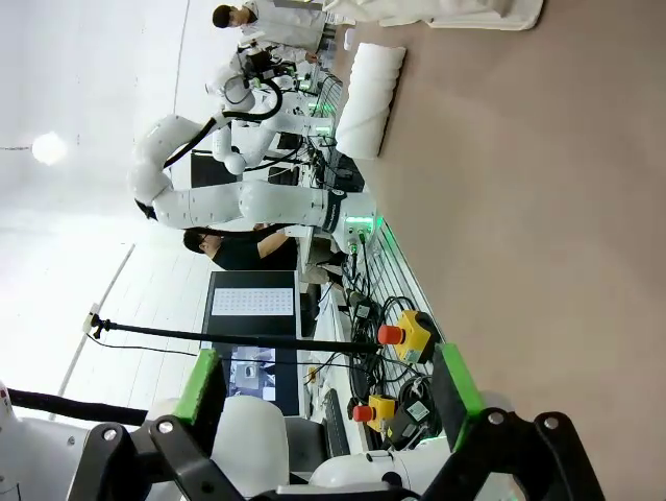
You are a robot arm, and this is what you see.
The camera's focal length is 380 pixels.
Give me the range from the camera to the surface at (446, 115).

43.6cm or so.

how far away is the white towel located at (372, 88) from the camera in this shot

Close to 60.3cm.

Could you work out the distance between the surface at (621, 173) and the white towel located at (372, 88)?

approx 48.8cm

